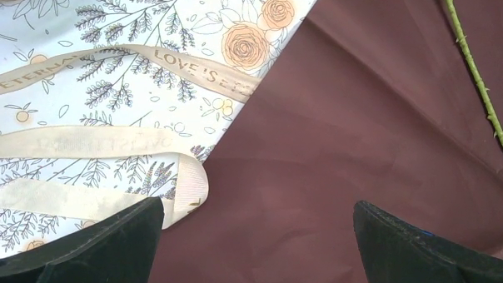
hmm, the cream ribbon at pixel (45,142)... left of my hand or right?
The cream ribbon at pixel (45,142)? left.
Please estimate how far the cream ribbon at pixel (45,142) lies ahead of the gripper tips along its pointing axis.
Around 0.090 meters forward.
